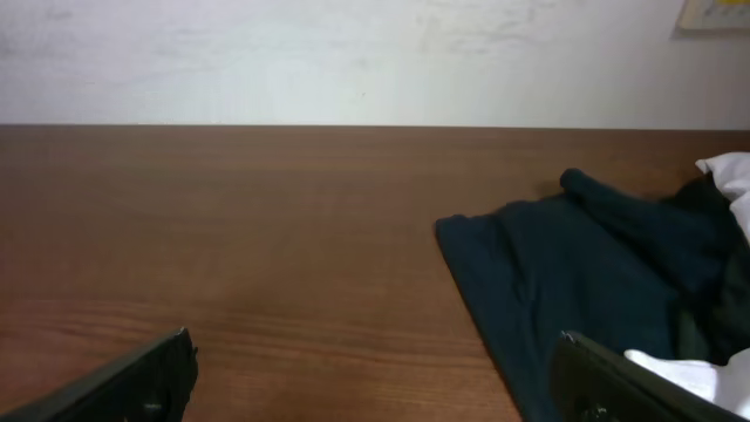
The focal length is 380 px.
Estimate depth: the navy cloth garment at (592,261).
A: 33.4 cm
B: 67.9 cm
A
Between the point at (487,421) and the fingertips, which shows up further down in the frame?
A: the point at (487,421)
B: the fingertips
A
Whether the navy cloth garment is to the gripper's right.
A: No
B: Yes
B
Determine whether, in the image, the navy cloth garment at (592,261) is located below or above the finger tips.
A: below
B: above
B
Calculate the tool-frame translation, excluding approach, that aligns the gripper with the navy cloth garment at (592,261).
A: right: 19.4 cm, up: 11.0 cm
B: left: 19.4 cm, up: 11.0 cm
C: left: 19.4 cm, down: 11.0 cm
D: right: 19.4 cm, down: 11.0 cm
D
